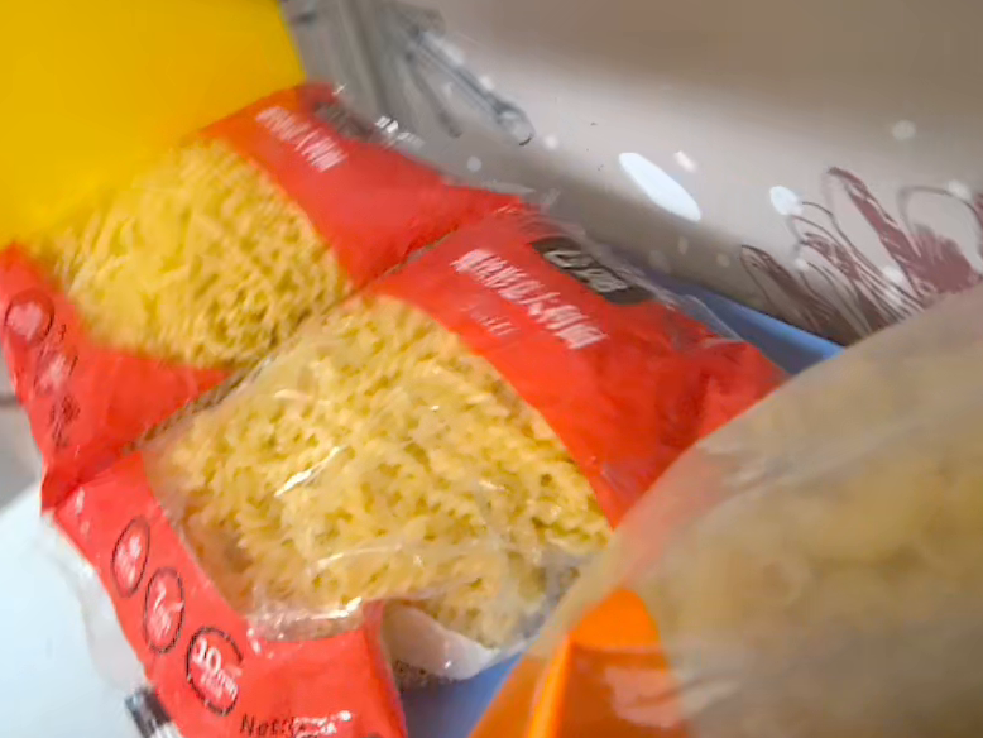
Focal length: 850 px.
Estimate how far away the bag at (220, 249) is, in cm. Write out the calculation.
Real size ≈ 19.3 cm
Edge pixels: (14, 383), (384, 144)
Size in the image = √((384 − 14)² + (383 − 144)²) = 440 px
Depth = focal length × real size ÷ size in the image = 850 × 19.3 ÷ 440 = 37.3 cm
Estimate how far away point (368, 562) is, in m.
0.263
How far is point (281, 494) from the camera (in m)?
0.286
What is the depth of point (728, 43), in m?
0.466
